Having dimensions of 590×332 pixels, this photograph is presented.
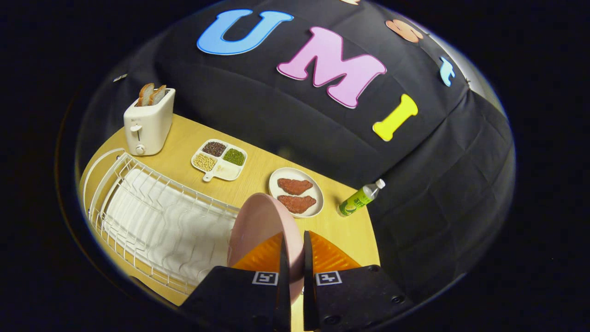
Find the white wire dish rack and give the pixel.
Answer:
(156, 221)

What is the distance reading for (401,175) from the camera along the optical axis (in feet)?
2.555

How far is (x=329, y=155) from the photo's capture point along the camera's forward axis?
0.701 m

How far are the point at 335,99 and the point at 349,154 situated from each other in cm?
32.0

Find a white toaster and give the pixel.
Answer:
(147, 122)

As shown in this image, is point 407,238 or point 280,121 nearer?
point 280,121

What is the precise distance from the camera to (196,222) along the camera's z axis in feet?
0.820

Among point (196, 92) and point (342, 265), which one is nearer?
point (342, 265)

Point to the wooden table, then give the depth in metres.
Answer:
(184, 138), 0.394 metres

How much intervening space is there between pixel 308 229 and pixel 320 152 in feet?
1.361

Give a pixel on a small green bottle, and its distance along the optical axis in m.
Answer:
(359, 198), 0.455 m

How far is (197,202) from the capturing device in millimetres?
281

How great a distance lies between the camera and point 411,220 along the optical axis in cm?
67.5

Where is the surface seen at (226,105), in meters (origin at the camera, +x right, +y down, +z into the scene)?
(-0.277, -0.291, 0.479)

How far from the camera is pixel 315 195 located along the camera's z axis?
50.0 cm

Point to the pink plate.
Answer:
[258, 221]

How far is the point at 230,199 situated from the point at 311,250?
301 mm

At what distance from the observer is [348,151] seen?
691mm

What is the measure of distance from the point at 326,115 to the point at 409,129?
0.477 metres

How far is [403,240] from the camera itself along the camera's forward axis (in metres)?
0.667

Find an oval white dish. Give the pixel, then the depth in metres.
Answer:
[274, 185], 0.451 metres

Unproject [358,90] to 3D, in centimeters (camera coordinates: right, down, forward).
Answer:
(23.1, -36.4, 47.2)

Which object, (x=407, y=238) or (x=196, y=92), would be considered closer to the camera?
(x=196, y=92)
